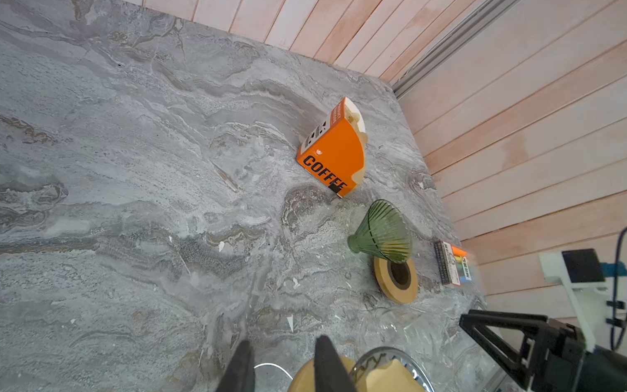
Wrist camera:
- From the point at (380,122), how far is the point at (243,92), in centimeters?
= 38.5
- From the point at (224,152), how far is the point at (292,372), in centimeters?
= 29.2
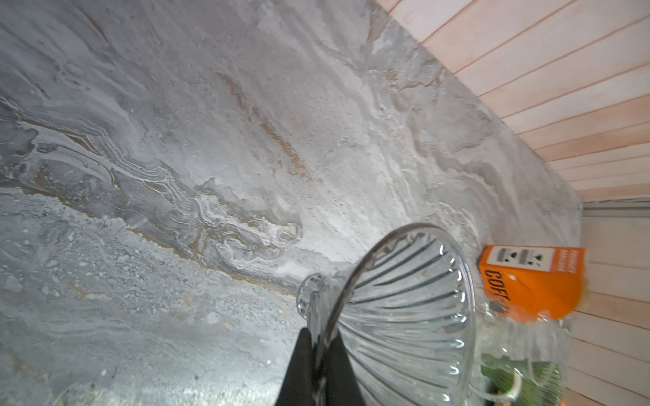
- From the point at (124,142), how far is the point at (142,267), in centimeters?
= 9.1
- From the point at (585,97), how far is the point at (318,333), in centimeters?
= 52.5
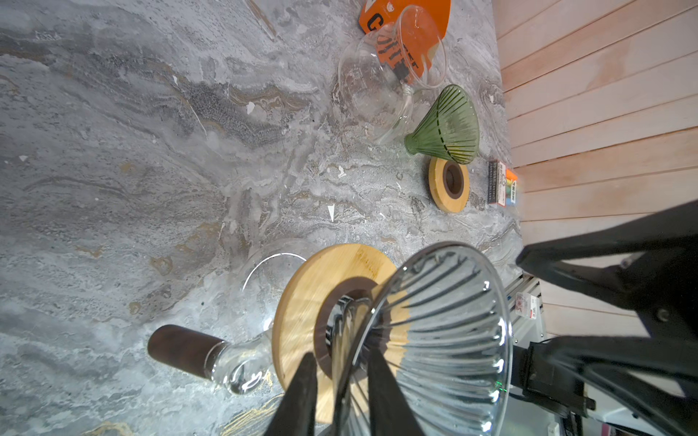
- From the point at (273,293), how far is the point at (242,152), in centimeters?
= 13.3
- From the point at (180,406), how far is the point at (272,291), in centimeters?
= 10.8
